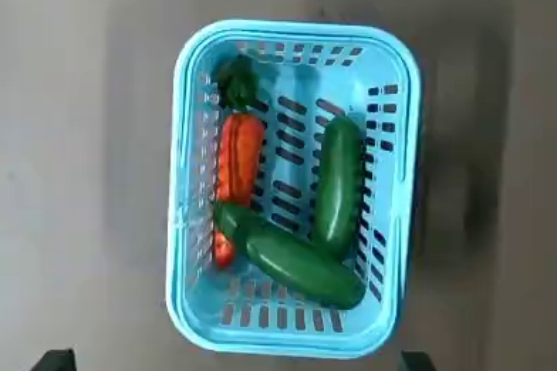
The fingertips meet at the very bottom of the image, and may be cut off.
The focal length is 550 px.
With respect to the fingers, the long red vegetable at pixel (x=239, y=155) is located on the left.
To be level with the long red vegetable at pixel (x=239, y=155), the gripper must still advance 16 inches.
